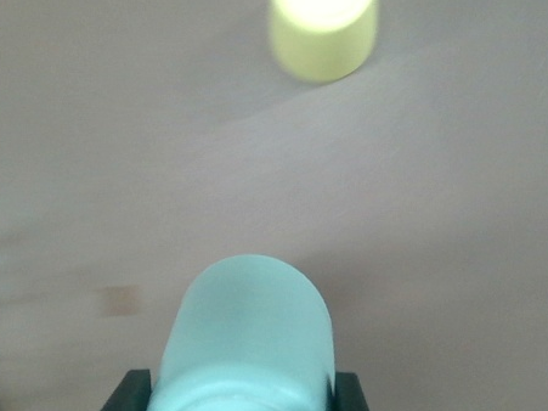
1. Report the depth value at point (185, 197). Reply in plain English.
It's 356 mm away.
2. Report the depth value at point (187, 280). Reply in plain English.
It's 358 mm away.
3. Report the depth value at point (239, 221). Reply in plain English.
It's 353 mm away.
